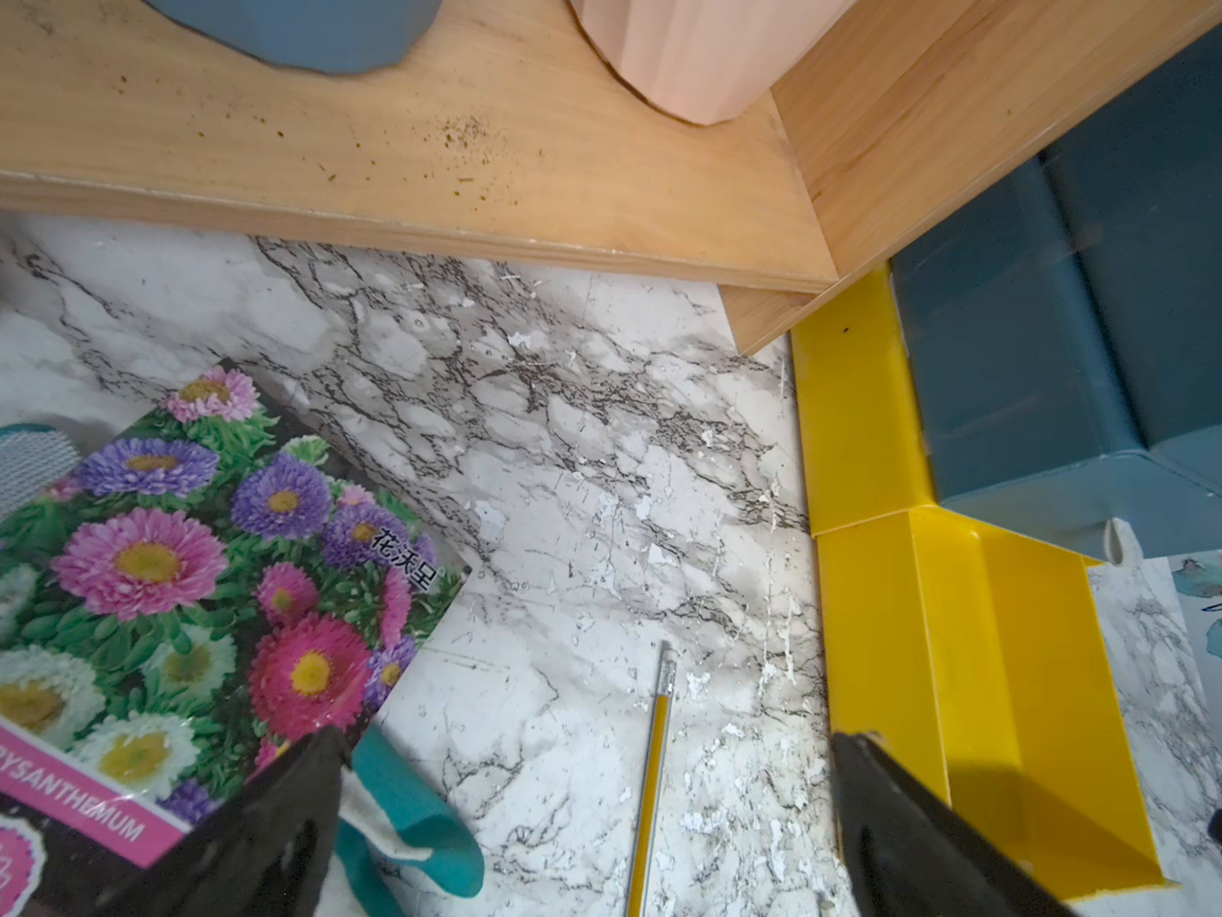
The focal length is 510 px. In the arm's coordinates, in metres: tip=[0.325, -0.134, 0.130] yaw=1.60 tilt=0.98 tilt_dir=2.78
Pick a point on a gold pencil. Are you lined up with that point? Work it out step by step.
Gold pencil: pixel (670, 654)
Going straight down, the gripper lands at: (430, 734)
Gap right in the image ≈ 0.108 m
Gap up in the image ≈ 0.029 m
Image right, in the arm's axes = (cos(yaw), sin(yaw)) = (cos(1.60), sin(1.60)) = (-0.029, 1.000)
Image up, in the arm's axes = (-sin(yaw), cos(yaw)) = (-1.000, -0.029)
Move = gap right * image right + gap up * image up = 0.108 * (-0.029, 1.000) + 0.029 * (-1.000, -0.029) = (-0.032, 0.107) m
Goal = tip + move = (0.325, -0.134) + (-0.032, 0.107) = (0.293, -0.027) m
Length of the move = sqrt((-0.032)^2 + 0.107^2) = 0.112 m
Lined up (within 0.02 m)? 0.112 >= 0.02, so no
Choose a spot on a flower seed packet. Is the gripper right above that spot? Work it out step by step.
Flower seed packet: pixel (206, 603)
Going straight down, the gripper lands at: (430, 734)
Gap right in the image ≈ -0.075 m
Gap up in the image ≈ 0.035 m
Image right, in the arm's axes = (cos(yaw), sin(yaw)) = (cos(1.60), sin(1.60)) = (-0.029, 1.000)
Image up, in the arm's axes = (-sin(yaw), cos(yaw)) = (-1.000, -0.029)
Move = gap right * image right + gap up * image up = -0.075 * (-0.029, 1.000) + 0.035 * (-1.000, -0.029) = (-0.033, -0.076) m
Goal = tip + move = (0.325, -0.134) + (-0.033, -0.076) = (0.292, -0.210) m
Length of the move = sqrt((-0.033)^2 + (-0.076)^2) = 0.083 m
Lined up (within 0.02 m)? 0.083 >= 0.02, so no
